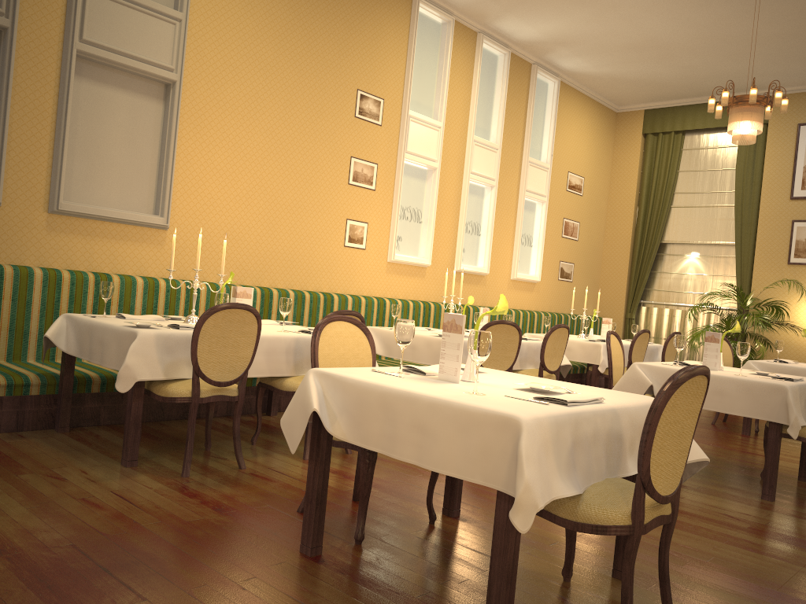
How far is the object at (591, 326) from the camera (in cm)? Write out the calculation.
Edge pixels: (595, 309), (589, 338)
True size ≈ 37.2 cm
Size in the image = √((595 - 589)² + (338 - 309)²) = 30 px
Focal length ≈ 700 px
Distance from the camera = focal length · true size / size in the image = 700 · 37.2 / 30 = 868.0 cm
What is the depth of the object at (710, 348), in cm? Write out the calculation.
Edge pixels: (712, 331), (712, 370)
True size ≈ 28.4 cm
Size in the image = 370 - 331 = 39 px
Distance from the camera = focal length · true size / size in the image = 700 · 28.4 / 39 = 509.7 cm
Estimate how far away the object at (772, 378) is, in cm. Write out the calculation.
Edge pixels: (757, 377), (784, 378)
True size ≈ 18.1 cm
Size in the image = √((784 - 757)² + (378 - 377)²) = 27 px
Distance from the camera = focal length · true size / size in the image = 700 · 18.1 / 27 = 469.3 cm
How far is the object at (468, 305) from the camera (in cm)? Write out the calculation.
Edge pixels: (471, 295), (468, 327)
True size ≈ 31.1 cm
Size in the image = √((471 - 468)² + (327 - 295)²) = 32 px
Distance from the camera = focal length · true size / size in the image = 700 · 31.1 / 32 = 680.3 cm
